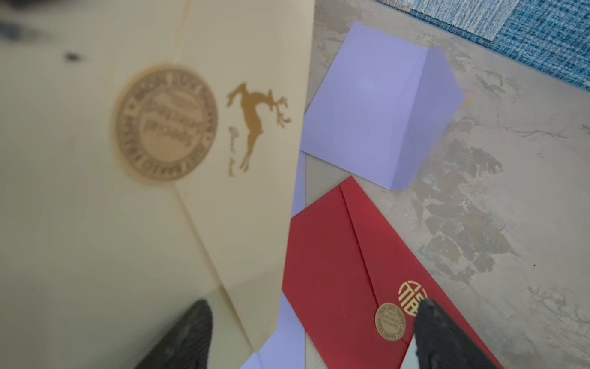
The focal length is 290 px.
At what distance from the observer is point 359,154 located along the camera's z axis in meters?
0.30

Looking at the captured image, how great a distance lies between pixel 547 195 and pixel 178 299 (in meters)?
0.37

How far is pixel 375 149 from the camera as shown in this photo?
0.31 m

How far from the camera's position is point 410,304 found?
244 millimetres

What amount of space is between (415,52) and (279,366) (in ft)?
1.23

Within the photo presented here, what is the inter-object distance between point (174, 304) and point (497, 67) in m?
0.47

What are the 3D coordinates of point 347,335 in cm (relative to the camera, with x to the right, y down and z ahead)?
(4.1, 10.8, 23.3)

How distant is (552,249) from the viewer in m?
0.27

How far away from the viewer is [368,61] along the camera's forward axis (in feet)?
1.20

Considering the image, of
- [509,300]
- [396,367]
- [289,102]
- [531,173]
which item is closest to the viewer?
[289,102]

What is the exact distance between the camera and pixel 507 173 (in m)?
0.30

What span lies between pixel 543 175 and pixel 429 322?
0.33m

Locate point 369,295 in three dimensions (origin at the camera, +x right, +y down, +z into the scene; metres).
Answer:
(0.063, 0.085, 0.246)

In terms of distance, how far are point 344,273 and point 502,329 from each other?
137mm

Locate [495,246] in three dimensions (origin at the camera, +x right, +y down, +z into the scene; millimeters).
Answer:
(192, 54, 269)

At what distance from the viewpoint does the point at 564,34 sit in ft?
1.18

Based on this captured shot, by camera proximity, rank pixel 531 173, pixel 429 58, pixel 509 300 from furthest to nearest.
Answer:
1. pixel 429 58
2. pixel 531 173
3. pixel 509 300

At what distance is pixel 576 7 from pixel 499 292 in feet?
1.20

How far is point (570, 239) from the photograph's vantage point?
0.904ft

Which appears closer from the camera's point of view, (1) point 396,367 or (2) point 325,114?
(1) point 396,367

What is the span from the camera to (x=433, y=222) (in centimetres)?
27.6

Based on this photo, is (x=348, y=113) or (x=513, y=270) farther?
(x=348, y=113)

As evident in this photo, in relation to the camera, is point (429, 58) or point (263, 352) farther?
point (429, 58)
